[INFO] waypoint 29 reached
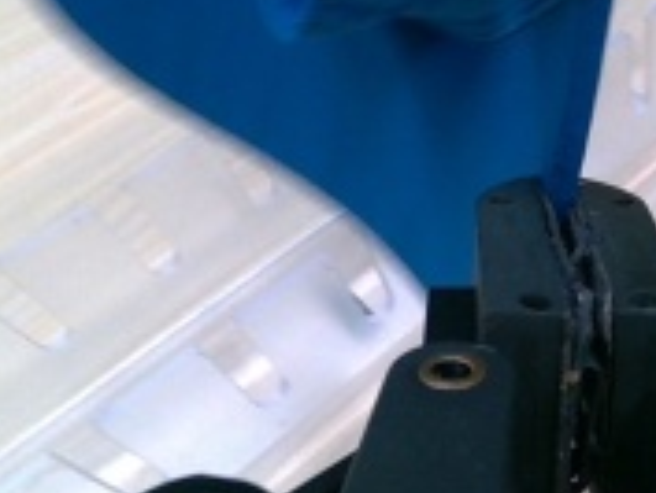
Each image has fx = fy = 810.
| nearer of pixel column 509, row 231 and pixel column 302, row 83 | pixel column 509, row 231 |
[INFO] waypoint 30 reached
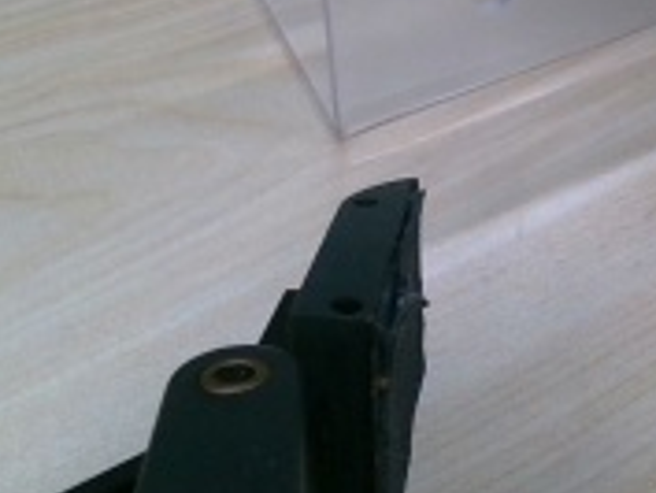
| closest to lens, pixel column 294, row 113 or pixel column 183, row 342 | pixel column 183, row 342 |
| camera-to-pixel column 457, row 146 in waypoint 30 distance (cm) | 17.9 |
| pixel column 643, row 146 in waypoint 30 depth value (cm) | 17.4 |
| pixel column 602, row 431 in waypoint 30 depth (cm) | 14.3 |
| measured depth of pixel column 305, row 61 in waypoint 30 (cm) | 19.4 |
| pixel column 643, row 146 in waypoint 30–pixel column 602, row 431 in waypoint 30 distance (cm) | 6.9 |
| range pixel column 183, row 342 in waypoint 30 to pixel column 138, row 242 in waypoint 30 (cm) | 2.5 |
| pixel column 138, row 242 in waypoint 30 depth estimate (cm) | 17.3 |
